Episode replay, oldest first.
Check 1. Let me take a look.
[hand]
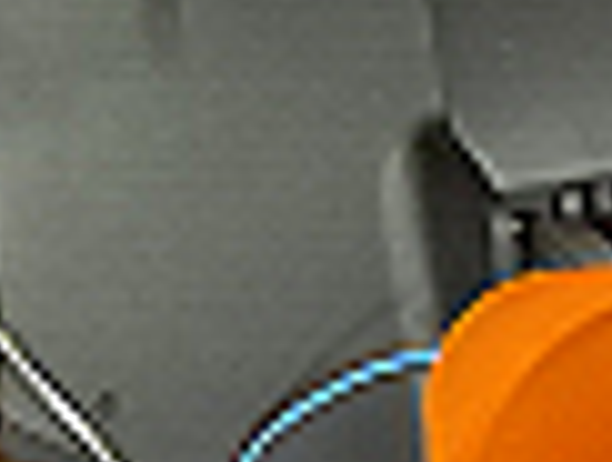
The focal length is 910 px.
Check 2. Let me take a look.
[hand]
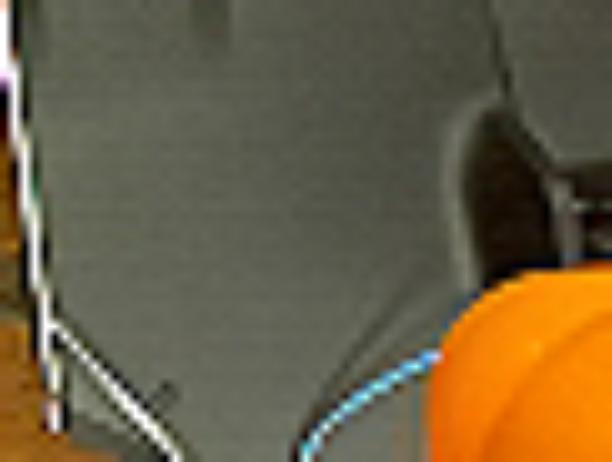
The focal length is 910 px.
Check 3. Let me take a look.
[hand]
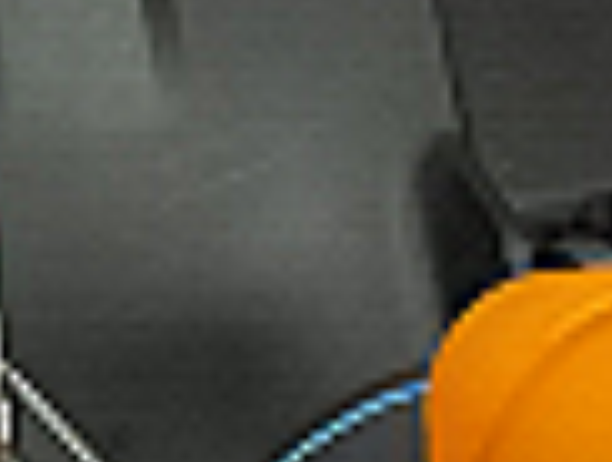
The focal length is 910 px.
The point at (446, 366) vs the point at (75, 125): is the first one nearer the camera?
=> Yep
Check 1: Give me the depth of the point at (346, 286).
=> About 419 mm
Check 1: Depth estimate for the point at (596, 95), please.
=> About 486 mm
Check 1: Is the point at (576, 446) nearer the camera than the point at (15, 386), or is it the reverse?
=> The point at (576, 446)
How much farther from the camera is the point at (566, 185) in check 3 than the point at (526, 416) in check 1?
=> 329 mm
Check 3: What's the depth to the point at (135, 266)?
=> About 402 mm
